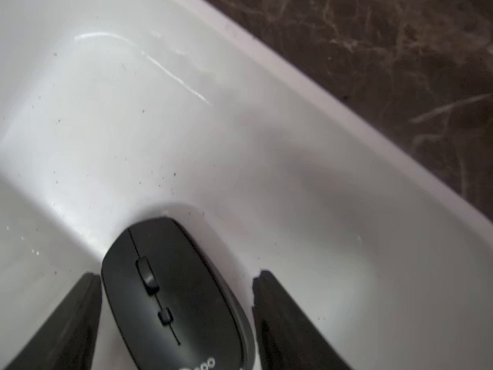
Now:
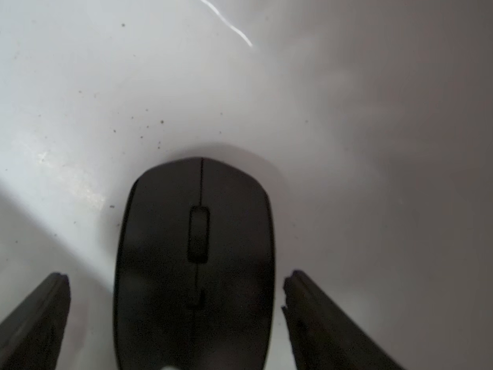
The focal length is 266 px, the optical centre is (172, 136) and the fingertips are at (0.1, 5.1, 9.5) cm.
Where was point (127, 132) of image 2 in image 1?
[148, 182]
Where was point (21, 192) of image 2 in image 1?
[74, 231]
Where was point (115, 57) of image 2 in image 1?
[138, 132]
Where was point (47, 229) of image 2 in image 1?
[93, 258]
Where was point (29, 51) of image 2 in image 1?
[80, 132]
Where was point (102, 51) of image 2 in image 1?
[129, 129]
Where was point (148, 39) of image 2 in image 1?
[160, 119]
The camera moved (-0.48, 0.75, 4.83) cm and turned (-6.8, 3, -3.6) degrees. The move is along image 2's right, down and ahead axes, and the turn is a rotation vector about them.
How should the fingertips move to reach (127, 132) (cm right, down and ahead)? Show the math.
Same point in image 1: (148, 182)
Lens distortion: small, but non-square pixels can throw off triangulation
Depth ≈ 11.3 cm
Right of the camera = (x - centre x) · depth / focal length = (127 - 172) · 11.3 / 266 = -1.9 cm
Down from the camera = (y - centre y) · depth / focal length = (132 - 136) · 11.3 / 266 = -0.2 cm
From the fingertips = (right, down, depth) - fingertips = (-1.9, -0.2, 11.3) - (0.1, 5.1, 9.5) = (-2.0, -5.3, 1.8) cm
Would the fingertips close on that exact spot? no
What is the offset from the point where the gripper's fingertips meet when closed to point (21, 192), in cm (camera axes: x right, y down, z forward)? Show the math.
Same point in image 1: (74, 231)
Lens distortion: small
Corrected for the turn = (74, 231) rotated by (6.8, -3, 3.6) degrees = (57, 192)
Parallax in x = 57 - 21 = 36 px
Pixels from centre = 57 - 172 = -115 px
Depth = (focal length · move right - pixels from centre · move ahead) / parallax = (266 · (-0.48) - (-115) · 4.83) / 36 = (-127.68 - (-555.45)) / 36 = 427.77 / 36 = 11.9 cm
Right of the camera ≈ -6.8 cm
Down from the camera ≈ 2.3 cm
From the fingertips = (right, down, depth) - fingertips = (-6.8, 2.3, 11.9) - (0.1, 5.1, 9.5) = (-6.9, -2.8, 2.4) cm
Would the fingertips close on that exact spot? no
